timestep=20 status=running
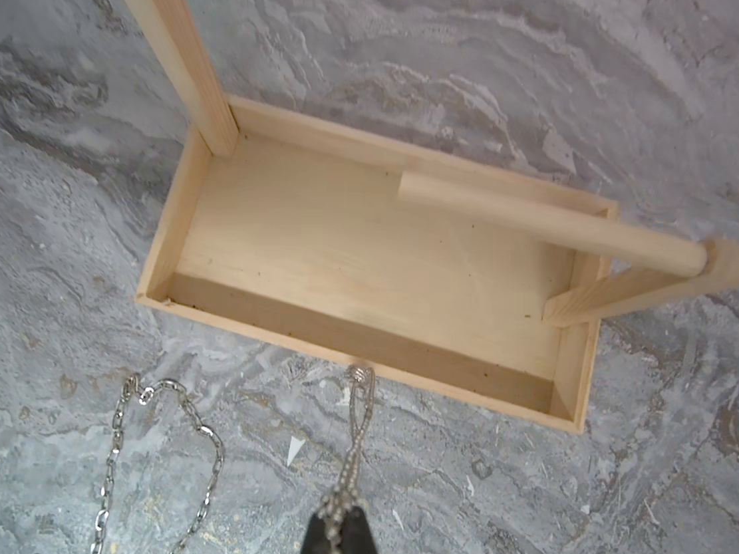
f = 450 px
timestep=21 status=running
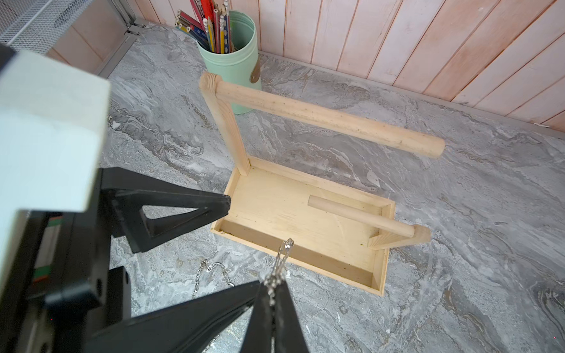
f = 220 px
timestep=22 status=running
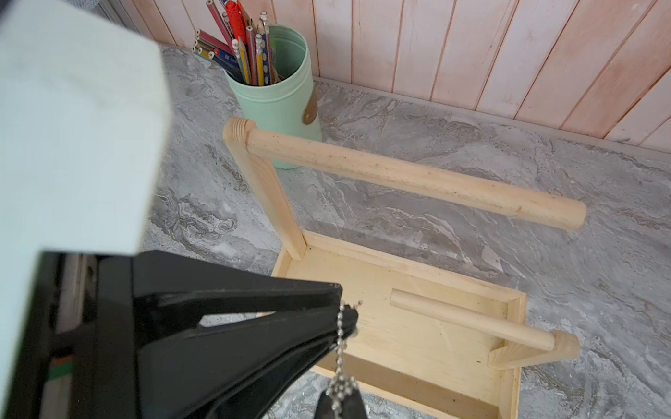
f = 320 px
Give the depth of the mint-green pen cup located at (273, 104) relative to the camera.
~40.5 cm
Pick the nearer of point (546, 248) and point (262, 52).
point (262, 52)
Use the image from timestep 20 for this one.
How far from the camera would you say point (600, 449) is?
~32.9 cm
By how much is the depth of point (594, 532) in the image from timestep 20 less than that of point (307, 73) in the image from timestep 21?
21.9 cm
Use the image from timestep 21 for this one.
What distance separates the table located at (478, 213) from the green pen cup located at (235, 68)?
~52.3 cm
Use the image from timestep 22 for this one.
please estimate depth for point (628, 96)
~43.7 cm
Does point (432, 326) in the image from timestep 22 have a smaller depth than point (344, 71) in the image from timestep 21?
yes
